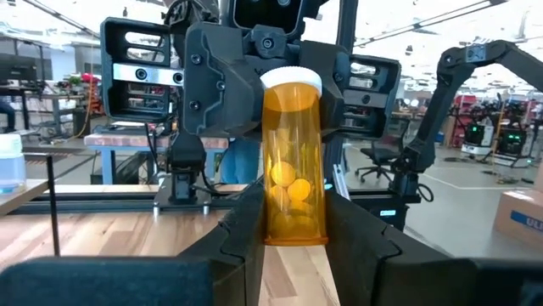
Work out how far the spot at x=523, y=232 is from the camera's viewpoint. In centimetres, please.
237.5 cm
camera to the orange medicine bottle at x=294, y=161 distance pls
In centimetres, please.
9.8 cm
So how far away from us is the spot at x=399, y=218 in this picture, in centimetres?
76.2 cm
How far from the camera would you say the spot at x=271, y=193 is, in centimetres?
9.6 cm
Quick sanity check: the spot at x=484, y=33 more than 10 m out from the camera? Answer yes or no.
No
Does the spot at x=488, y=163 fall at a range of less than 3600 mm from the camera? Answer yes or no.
No
